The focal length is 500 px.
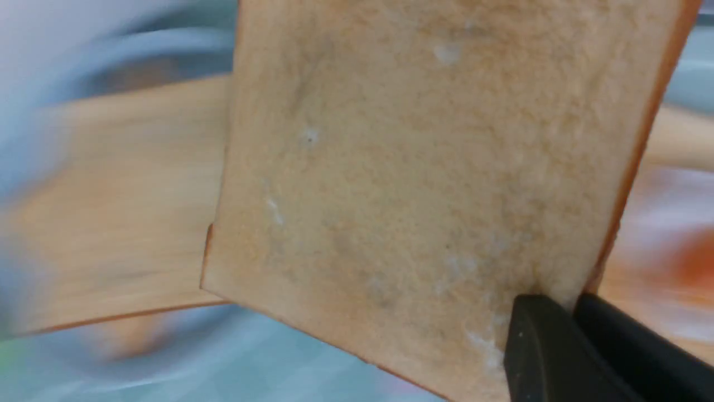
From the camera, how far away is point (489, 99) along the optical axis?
11.0 cm

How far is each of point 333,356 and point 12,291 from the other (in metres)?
0.17

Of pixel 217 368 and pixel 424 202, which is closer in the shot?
pixel 424 202

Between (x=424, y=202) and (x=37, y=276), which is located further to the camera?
(x=37, y=276)

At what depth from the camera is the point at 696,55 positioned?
252 millimetres

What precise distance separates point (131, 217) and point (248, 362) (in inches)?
3.81

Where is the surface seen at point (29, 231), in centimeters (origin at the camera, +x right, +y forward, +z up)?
(-15.9, 24.3, -1.2)

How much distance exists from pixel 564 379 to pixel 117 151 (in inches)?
8.62

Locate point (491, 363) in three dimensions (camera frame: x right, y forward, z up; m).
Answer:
(0.030, 0.114, -0.035)

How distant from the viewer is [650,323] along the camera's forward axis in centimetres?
22.5

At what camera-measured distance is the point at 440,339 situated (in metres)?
0.12

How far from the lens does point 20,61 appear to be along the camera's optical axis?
27.7 centimetres

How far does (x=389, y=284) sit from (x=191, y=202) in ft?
0.44

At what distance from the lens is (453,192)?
0.12 metres

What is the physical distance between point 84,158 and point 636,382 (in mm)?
240

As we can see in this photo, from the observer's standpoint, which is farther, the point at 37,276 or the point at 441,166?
the point at 37,276

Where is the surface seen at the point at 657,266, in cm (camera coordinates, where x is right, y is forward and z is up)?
(13.6, 23.0, -2.7)

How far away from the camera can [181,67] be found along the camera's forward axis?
279mm

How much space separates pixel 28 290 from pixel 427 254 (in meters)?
0.23

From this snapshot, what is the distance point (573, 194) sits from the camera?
0.338 ft

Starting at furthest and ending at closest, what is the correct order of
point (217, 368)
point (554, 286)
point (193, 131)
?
point (217, 368) → point (193, 131) → point (554, 286)

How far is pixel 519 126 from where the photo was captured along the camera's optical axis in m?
0.11

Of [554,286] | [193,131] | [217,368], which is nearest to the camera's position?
[554,286]
